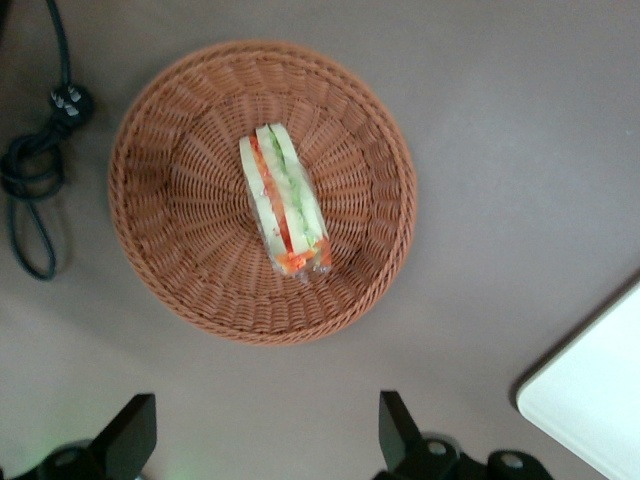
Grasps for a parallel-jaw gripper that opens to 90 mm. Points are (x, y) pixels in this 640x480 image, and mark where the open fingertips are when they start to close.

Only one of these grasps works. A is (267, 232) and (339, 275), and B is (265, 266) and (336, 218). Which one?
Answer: B

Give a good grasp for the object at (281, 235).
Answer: [[247, 235], [336, 200]]

